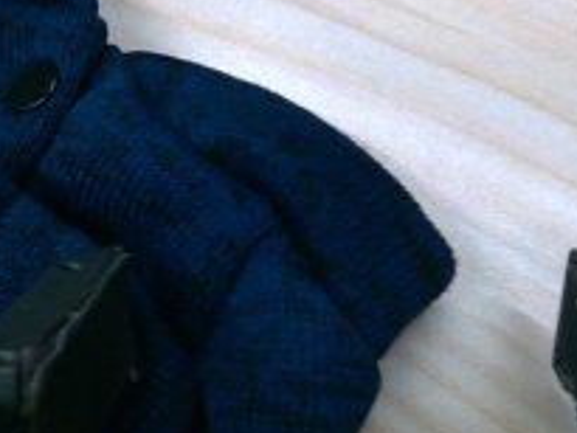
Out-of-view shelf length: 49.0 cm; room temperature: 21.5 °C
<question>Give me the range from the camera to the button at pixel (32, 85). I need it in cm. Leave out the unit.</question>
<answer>11.7</answer>
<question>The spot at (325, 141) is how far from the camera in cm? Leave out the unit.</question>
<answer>9.6</answer>
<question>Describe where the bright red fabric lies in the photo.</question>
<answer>The fabric is dark blue rather than red, and it lies across the left and centre of the photo.</answer>
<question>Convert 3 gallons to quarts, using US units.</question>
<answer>12 quarts</answer>
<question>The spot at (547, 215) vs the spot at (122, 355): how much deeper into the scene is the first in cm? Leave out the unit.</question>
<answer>3.9</answer>
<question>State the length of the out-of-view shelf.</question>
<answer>49.0 cm</answer>
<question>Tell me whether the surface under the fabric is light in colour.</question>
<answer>Yes, the surface under the fabric is pale.</answer>
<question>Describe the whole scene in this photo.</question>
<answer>A dark blue knitted fabric item, possibly a garment, lies folded on a pale surface with a wood grain. A dark round button is visible on the fabric near the upper left. Black gripper fingers show at the left and right edges of the view.</answer>
